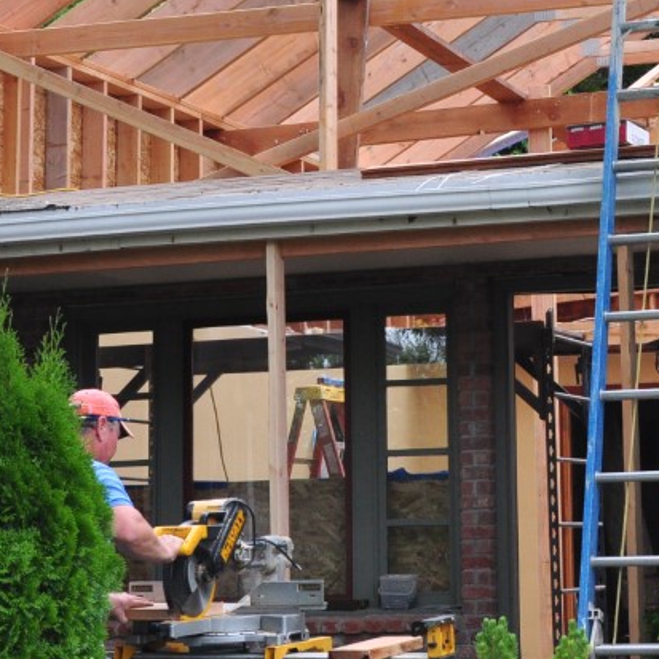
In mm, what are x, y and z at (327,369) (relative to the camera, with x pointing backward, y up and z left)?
(-9863, -227, 8)

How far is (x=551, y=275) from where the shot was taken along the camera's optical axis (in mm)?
9155

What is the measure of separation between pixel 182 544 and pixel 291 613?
0.48m

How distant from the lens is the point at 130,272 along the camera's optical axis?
9.39 meters

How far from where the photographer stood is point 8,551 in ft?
18.1

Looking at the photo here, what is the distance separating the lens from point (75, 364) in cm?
1018

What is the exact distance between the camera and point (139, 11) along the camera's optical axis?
1082cm

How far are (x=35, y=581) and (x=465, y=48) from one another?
9.09 m

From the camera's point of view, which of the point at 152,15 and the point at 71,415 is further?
the point at 152,15

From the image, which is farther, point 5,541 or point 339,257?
point 339,257

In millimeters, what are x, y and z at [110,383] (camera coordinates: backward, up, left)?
(-10225, -317, 1282)

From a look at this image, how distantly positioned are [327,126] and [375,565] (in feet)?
7.88

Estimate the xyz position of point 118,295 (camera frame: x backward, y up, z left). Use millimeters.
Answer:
(-10065, 196, 1218)

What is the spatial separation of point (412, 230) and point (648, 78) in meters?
4.00

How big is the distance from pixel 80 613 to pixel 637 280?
14.6ft

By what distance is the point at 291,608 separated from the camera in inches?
244

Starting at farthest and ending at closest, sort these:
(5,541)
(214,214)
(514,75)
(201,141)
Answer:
(514,75) → (201,141) → (214,214) → (5,541)

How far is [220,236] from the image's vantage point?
27.4ft

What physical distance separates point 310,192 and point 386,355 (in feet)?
5.78

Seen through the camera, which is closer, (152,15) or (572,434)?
(152,15)

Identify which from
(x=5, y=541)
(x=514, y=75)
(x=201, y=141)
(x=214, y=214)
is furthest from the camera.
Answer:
(x=514, y=75)

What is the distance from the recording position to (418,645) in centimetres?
628

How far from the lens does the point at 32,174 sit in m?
10.4
